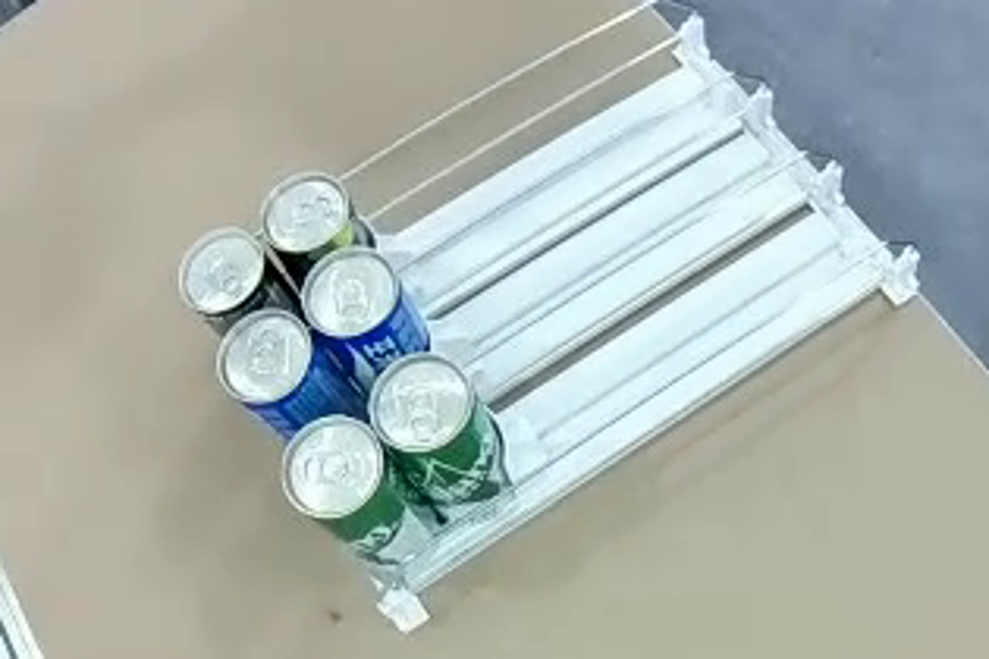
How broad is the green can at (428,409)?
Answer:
0.049 m.
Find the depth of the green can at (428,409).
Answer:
0.539 m.
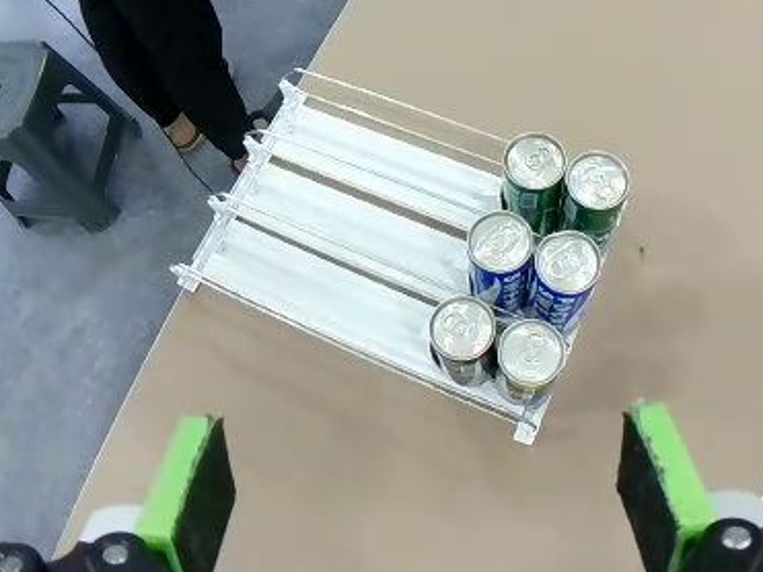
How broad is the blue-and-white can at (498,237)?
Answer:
0.047 m.
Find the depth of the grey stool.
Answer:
1.455 m.
